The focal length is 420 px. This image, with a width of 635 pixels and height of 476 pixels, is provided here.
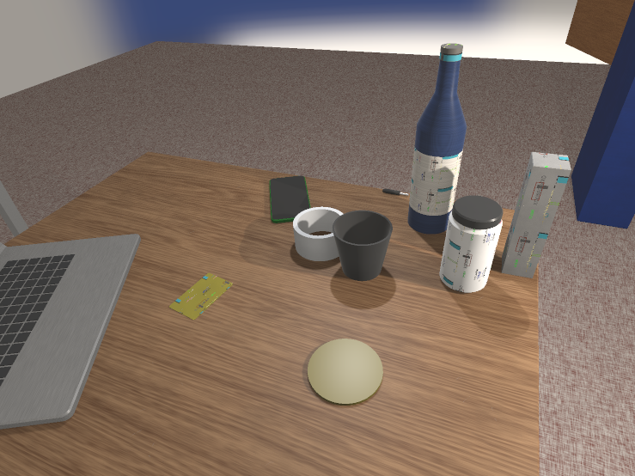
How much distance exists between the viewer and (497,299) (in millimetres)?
602

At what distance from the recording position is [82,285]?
658mm

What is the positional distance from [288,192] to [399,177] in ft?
5.971

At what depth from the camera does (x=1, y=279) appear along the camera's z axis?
67.9 centimetres

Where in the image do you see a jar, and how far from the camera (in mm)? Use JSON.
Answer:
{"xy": [470, 243], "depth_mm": 555}

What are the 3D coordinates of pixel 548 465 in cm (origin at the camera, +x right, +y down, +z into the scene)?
(67.5, 66.3, 120.3)

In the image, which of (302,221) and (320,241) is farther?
(302,221)

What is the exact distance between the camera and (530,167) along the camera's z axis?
0.544 m

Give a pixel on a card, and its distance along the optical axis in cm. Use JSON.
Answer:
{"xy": [200, 295], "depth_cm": 64.1}

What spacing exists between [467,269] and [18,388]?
599 mm

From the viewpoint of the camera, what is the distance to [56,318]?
0.606 m

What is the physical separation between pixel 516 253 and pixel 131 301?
58.6 centimetres

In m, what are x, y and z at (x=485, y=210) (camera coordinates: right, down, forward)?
(0.225, -0.037, 0.552)

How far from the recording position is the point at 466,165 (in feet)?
8.635

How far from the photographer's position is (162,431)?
1.553ft

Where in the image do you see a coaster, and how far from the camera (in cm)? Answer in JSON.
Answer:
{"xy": [344, 372], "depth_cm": 51.6}

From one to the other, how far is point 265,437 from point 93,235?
0.535 m

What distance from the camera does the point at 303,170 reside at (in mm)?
2694

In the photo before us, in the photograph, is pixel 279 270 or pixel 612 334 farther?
pixel 612 334

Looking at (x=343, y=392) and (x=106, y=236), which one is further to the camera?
(x=106, y=236)

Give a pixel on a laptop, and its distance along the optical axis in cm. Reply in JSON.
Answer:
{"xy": [44, 324], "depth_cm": 59.8}
